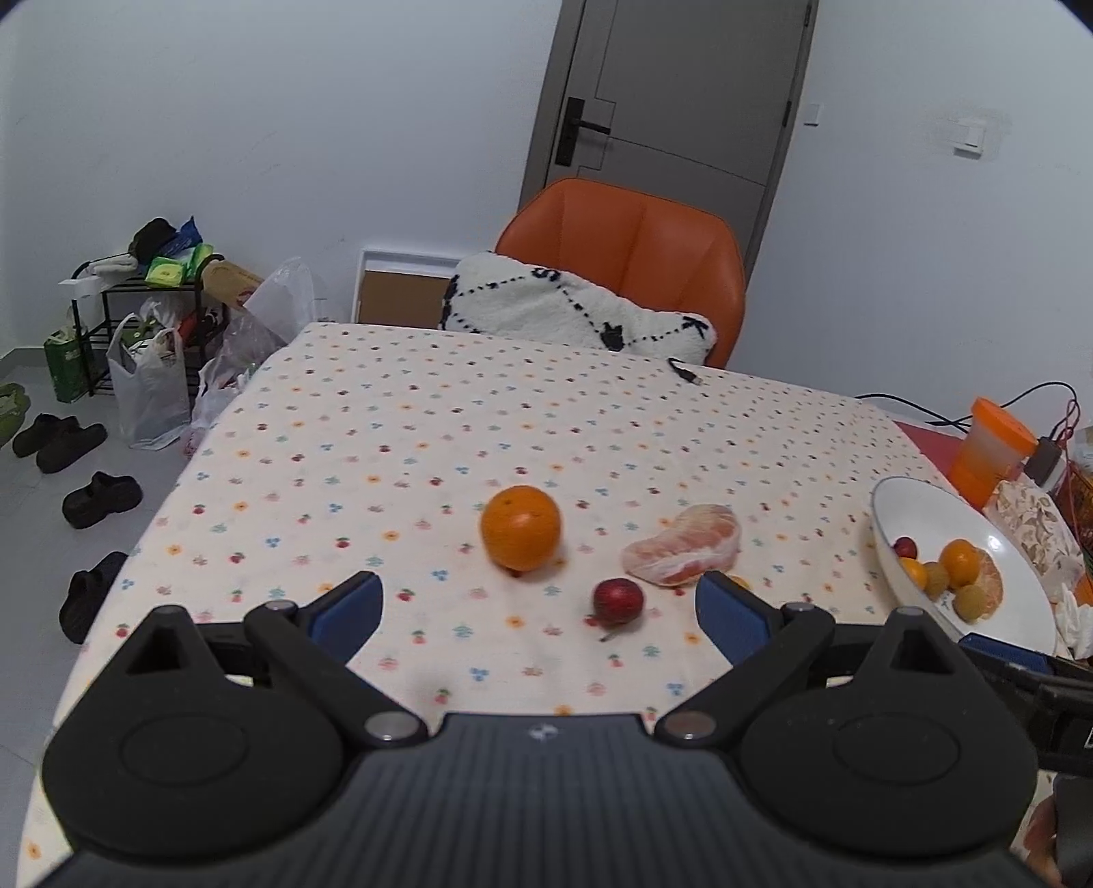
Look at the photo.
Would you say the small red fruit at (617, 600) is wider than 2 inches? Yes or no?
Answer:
no
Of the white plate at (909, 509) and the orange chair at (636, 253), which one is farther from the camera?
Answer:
the orange chair
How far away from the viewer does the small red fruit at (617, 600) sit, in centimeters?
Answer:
about 22.0 centimeters
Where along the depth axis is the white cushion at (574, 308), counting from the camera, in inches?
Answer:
about 32.4 inches
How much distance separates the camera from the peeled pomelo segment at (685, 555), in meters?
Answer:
about 0.259 meters
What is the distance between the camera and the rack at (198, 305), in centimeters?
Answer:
about 129.4 centimeters
